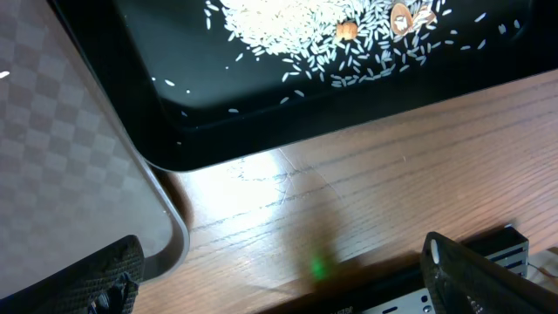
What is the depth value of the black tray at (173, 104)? 0.184 meters.
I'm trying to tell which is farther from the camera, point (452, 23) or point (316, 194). Point (316, 194).
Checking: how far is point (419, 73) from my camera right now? 0.193 meters.
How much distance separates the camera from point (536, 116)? 0.230 meters.
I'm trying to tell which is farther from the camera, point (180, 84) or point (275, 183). Point (275, 183).
